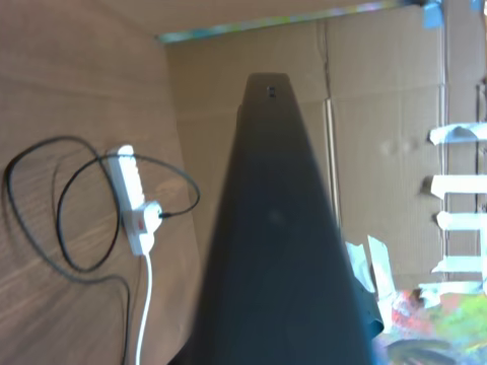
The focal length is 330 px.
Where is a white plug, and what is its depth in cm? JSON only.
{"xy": [141, 213], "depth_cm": 58.7}
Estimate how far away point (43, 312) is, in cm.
39.1
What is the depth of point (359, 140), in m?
0.931
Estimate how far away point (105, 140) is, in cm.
57.1
